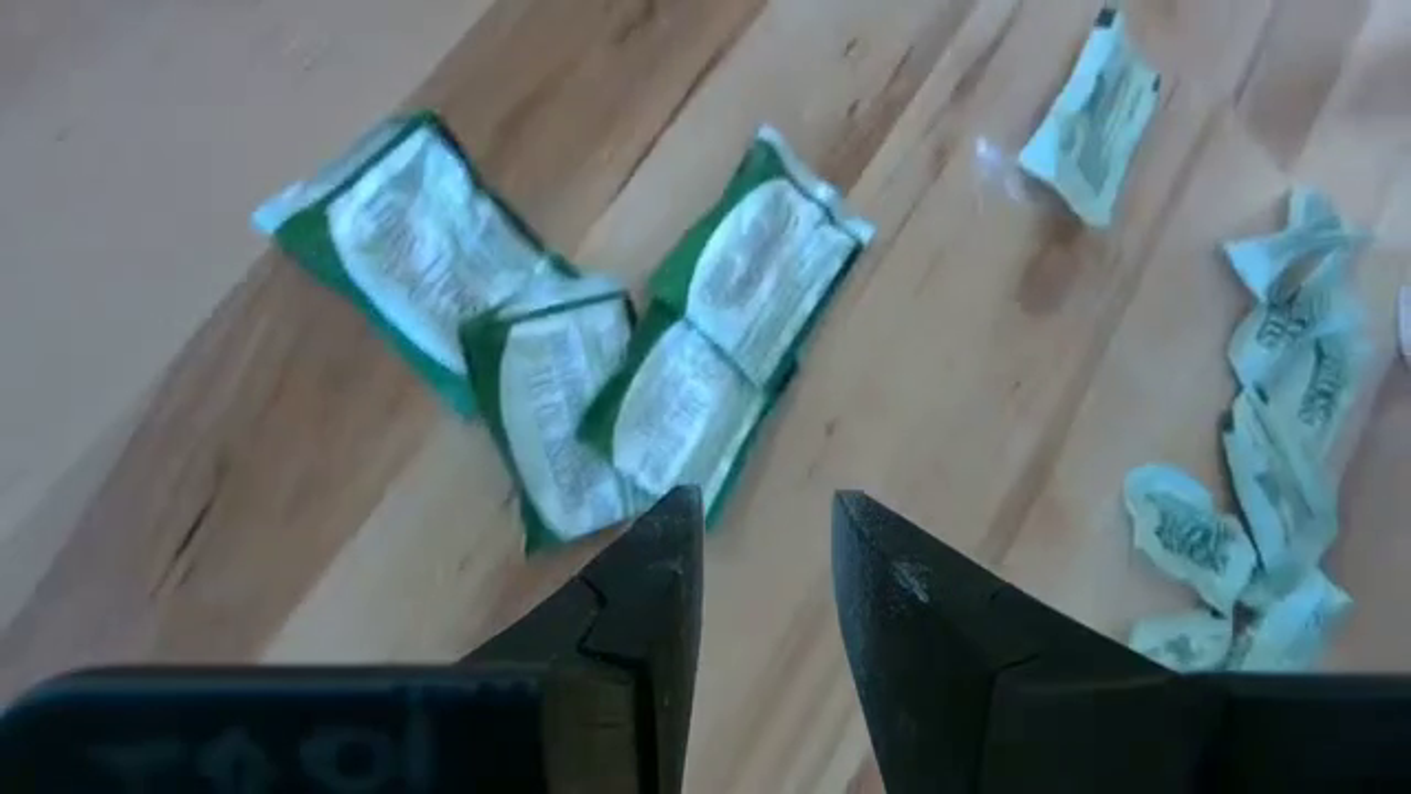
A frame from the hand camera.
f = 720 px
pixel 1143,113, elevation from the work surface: 0.0 cm.
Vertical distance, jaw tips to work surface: 5.5 cm.
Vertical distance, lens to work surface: 15.2 cm.
